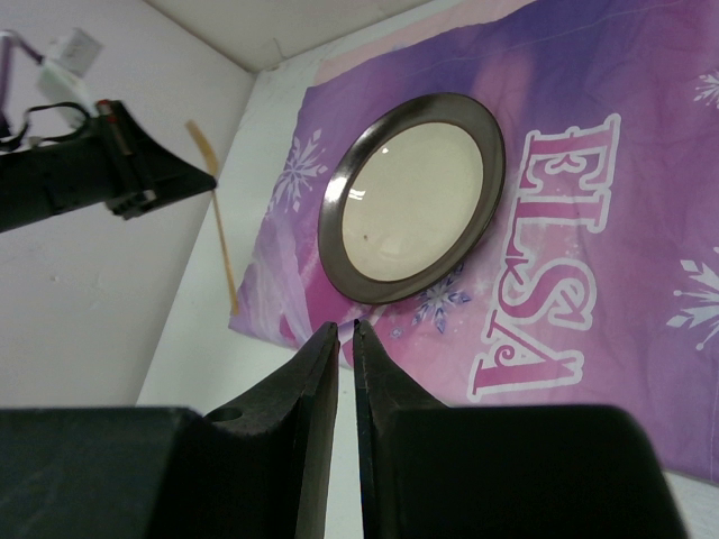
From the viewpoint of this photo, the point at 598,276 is 307 millimetres away.
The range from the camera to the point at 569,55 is 380 millimetres.
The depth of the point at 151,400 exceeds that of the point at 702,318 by 449 millimetres.
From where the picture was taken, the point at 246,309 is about 583 millimetres away.
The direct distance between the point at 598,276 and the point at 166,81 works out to 739 millimetres.
